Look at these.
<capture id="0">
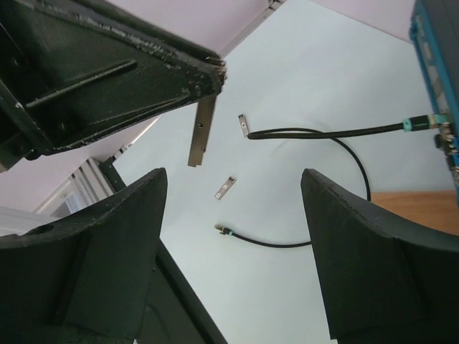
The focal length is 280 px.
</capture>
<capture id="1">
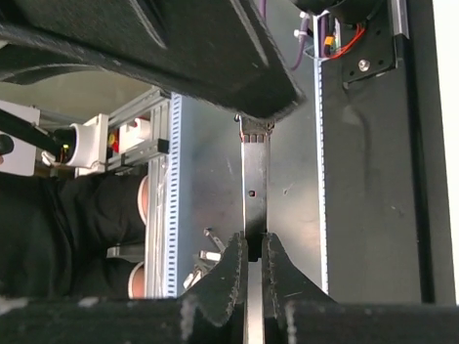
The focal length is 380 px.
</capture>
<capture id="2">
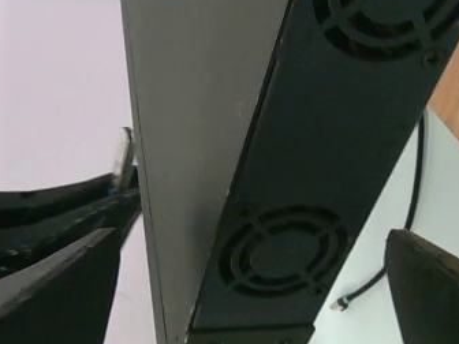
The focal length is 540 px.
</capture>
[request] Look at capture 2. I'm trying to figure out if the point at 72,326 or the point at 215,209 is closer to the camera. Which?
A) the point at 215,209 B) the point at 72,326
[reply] B
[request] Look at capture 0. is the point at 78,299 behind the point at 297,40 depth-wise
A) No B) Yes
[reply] A
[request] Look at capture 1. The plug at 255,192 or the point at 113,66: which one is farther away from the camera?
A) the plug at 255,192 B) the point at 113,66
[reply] A
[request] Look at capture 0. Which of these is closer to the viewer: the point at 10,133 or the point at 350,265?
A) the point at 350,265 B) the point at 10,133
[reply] A
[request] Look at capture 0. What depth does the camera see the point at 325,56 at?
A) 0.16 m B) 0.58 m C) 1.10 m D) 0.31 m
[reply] B
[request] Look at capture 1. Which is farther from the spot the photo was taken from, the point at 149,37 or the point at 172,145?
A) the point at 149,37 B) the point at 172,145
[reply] B
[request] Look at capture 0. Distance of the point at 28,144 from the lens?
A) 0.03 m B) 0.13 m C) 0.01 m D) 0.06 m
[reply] B
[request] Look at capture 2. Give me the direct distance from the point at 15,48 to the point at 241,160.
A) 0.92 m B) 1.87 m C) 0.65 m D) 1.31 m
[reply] A
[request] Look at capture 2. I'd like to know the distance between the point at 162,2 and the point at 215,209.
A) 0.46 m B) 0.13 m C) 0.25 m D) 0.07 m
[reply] B
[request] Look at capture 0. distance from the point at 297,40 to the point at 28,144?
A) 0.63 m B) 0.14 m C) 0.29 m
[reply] A
